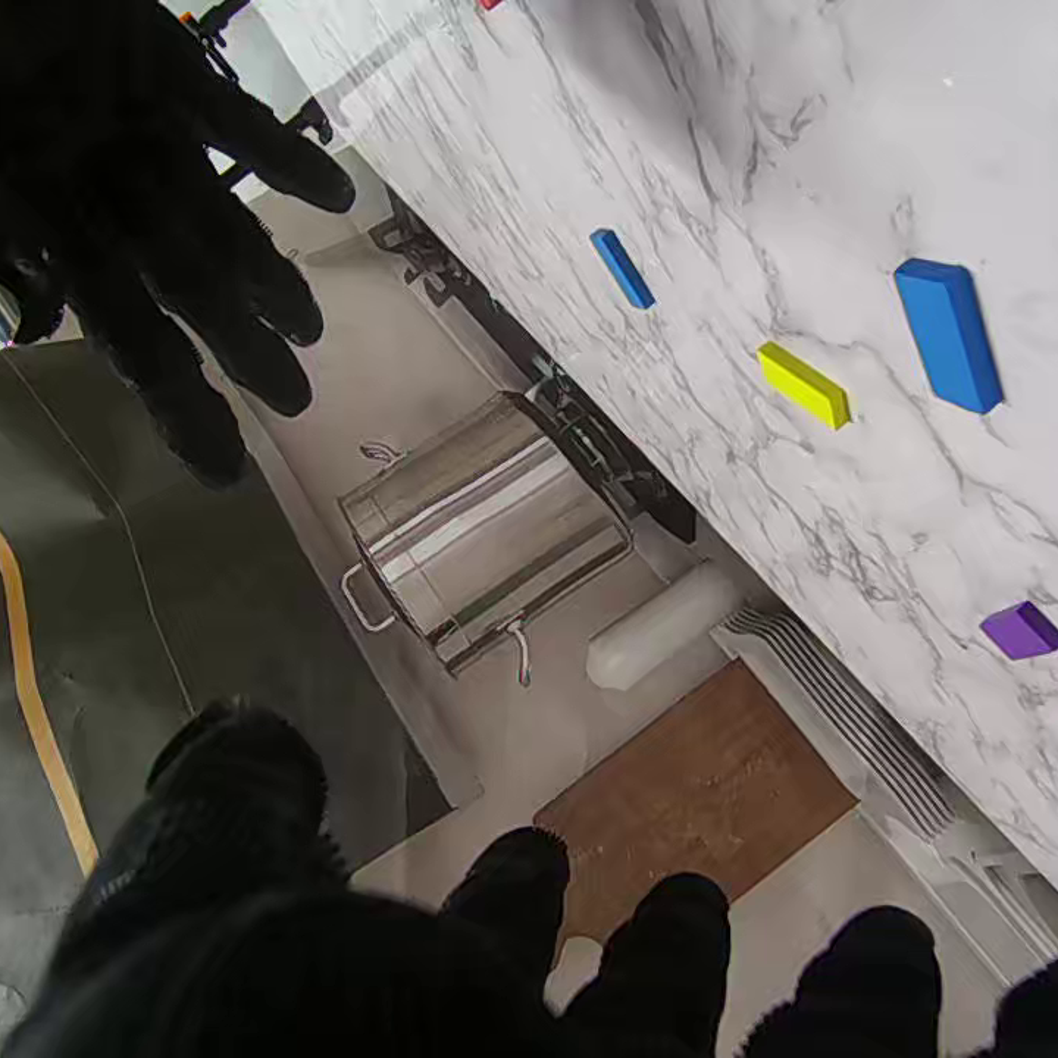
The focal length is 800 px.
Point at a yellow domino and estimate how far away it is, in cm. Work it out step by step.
Location: (792, 376)
Endpoints: (759, 352), (850, 417)
Size in pixels = sqrt((850 - 759)^2 + (417 - 352)^2) = 112 px
Physical size: about 4.7 cm
Depth = focal length * physical size / size in pixels = 800 * 4.7 / 112 = 33.6 cm
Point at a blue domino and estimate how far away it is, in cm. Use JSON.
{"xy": [936, 284], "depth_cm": 19.7}
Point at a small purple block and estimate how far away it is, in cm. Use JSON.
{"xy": [1020, 629], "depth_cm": 30.4}
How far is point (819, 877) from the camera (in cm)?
66.9
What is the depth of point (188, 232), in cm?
23.8
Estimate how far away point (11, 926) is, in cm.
76.0
